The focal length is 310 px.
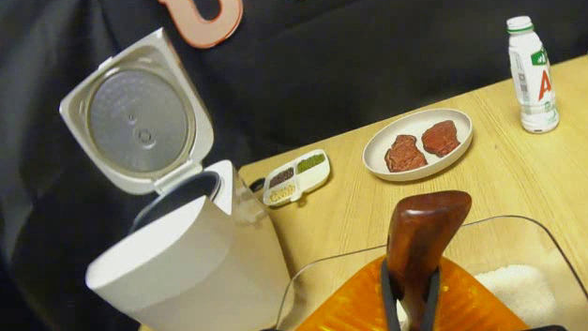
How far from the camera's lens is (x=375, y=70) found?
27.98 inches

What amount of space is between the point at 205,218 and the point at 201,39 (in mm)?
756

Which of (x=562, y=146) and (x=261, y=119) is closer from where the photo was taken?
(x=562, y=146)

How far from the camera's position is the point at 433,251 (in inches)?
4.11

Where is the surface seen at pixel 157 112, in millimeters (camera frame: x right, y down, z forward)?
(-234, -85, 455)

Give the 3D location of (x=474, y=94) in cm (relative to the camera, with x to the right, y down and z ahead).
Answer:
(41.0, -18.5, 58.6)

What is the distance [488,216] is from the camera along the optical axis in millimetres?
296

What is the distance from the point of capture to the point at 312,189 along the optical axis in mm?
589

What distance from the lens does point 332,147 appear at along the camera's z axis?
2.422 feet

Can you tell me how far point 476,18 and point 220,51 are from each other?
0.71 m

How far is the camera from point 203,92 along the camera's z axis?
947mm

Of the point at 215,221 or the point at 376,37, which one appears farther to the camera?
the point at 376,37

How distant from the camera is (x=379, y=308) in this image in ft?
0.32

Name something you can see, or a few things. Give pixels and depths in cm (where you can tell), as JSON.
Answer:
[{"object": "small divided dish", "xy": [297, 177], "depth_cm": 64.8}, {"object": "wooden spoon", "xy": [419, 239], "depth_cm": 10.1}, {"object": "clear rice container", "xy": [537, 281]}, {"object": "bottle", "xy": [532, 75], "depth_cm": 30.0}, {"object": "plate", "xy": [416, 143], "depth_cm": 52.2}]

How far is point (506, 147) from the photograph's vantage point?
14.75 inches

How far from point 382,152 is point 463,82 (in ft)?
1.13

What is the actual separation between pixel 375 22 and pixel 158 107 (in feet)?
1.76
